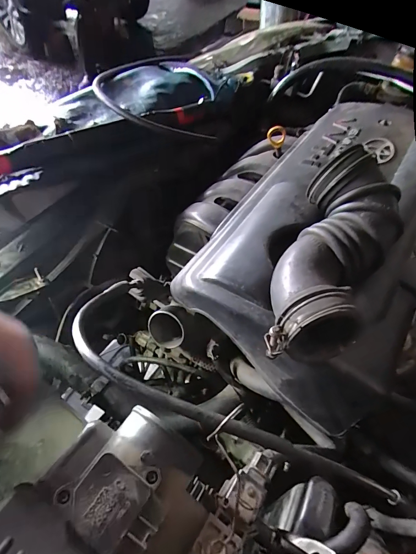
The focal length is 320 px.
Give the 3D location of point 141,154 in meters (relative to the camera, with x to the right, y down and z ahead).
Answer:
(-0.130, -0.240, 0.619)

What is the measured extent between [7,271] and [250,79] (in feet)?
2.124

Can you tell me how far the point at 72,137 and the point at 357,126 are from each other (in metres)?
0.508

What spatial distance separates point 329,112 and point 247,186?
0.277m

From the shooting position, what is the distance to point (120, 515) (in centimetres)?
18.6

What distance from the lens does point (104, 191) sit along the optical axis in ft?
1.904

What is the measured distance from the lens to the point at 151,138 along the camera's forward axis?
0.601m

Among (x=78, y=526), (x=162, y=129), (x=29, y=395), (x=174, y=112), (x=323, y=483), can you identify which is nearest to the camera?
(x=78, y=526)

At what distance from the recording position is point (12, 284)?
0.475 metres

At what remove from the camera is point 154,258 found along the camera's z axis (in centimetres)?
77.2

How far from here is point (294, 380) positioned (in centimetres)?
35.3

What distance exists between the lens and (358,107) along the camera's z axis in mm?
629

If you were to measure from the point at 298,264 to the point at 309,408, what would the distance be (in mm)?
175

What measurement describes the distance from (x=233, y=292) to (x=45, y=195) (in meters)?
0.387

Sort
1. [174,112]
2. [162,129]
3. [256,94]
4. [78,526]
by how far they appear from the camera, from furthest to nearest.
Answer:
[256,94] > [174,112] > [162,129] > [78,526]

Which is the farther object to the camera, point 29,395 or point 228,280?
point 29,395

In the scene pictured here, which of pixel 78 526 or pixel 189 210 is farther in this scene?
pixel 189 210

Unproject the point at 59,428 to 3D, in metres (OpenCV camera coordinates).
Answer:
(-0.202, 0.207, 0.431)

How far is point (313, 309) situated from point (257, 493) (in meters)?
0.147

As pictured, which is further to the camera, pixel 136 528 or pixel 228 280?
pixel 228 280

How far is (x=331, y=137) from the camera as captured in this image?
572 mm

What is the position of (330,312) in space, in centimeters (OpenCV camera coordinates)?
(9.7, 2.9, 25.0)

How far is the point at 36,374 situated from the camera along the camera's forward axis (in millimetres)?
425
